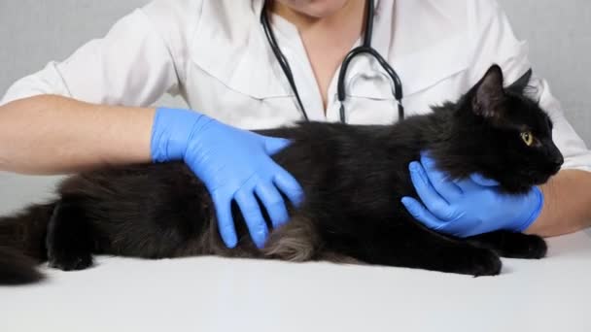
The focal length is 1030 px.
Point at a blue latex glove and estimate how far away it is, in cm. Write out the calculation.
Location: (228, 168)
Edge pixels: (156, 110), (287, 216)
Apparent size = sqrt((287 - 156)**2 + (216 - 110)**2) = 169 px
Physical size ~ 19.5 cm
Depth = focal length * physical size / apparent size = 1030 * 19.5 / 169 = 118.8 cm
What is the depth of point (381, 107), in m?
1.339
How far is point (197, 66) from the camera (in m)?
1.348
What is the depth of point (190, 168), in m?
1.214
